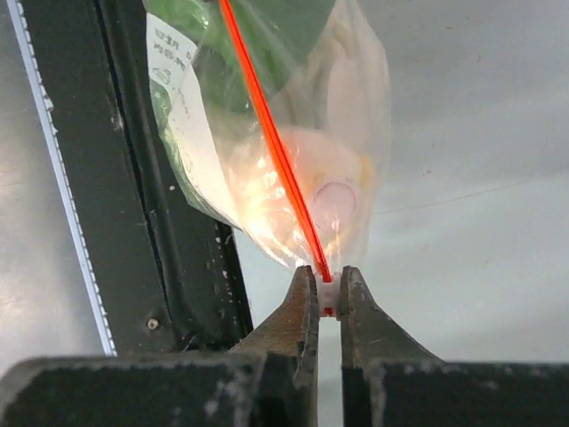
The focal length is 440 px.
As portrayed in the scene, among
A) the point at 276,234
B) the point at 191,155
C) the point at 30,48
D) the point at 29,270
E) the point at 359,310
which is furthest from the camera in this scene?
the point at 29,270

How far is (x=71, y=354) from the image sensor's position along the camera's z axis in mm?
434

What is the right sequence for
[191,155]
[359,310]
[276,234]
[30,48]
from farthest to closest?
[30,48] → [191,155] → [276,234] → [359,310]

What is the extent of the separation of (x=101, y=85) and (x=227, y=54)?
256 mm

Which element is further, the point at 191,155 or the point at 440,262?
the point at 440,262

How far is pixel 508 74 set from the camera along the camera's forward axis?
37.3 cm

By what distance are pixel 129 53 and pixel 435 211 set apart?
0.991ft

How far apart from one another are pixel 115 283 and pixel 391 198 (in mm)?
265

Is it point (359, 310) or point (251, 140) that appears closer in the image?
point (359, 310)

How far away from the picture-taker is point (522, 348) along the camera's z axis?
1.353 feet

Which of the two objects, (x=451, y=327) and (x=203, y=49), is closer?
(x=203, y=49)

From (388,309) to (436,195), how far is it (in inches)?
4.67

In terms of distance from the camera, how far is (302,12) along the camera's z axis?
0.186m

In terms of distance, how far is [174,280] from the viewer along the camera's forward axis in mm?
416

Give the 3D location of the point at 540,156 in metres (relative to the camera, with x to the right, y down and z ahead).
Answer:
(0.238, -0.054, 0.383)

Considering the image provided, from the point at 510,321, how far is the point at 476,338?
3.8cm

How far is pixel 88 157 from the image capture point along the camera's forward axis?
0.401m

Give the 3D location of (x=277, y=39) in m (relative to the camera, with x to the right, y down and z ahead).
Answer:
(-0.002, -0.069, 0.176)

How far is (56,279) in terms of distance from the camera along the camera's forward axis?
0.423 m

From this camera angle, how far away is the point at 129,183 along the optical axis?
40.2 centimetres

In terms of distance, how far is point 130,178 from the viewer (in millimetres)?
401

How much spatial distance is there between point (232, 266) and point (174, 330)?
0.082 m

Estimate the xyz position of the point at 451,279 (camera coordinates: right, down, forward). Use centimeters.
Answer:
(16.2, 6.3, 40.6)
